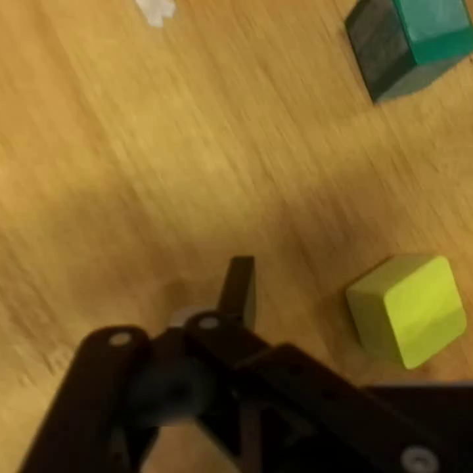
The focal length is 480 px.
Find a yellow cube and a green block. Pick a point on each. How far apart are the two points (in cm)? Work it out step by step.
Yellow cube: pixel (403, 299), depth ≈ 16.4 cm
Green block: pixel (412, 35), depth ≈ 16.7 cm
Difference in the image plane ≈ 9.2 cm
Depth difference = 16.7 − 16.4 = 0.3 cm
Distance = √(difference in the image plane² + depth difference²) = √(9.2² + 0.3²) = 9.2 cm
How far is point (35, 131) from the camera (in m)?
0.174
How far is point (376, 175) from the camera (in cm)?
20.5
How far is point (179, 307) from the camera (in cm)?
18.2
